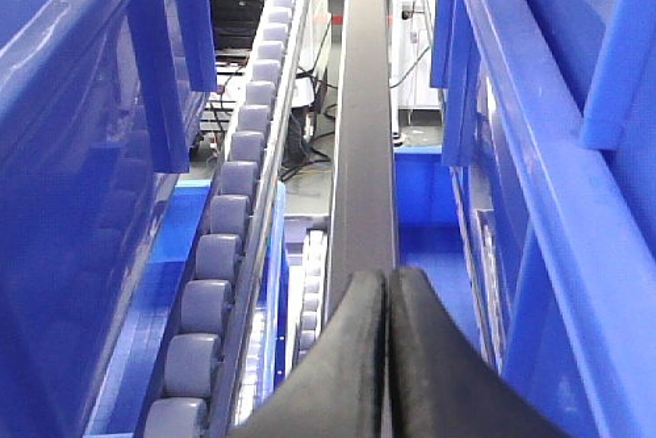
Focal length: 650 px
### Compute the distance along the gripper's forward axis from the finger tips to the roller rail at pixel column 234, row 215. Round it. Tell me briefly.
Estimated 10 inches.

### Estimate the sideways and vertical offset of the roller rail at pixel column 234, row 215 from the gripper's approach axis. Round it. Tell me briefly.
Go 4 inches left and 4 inches down.

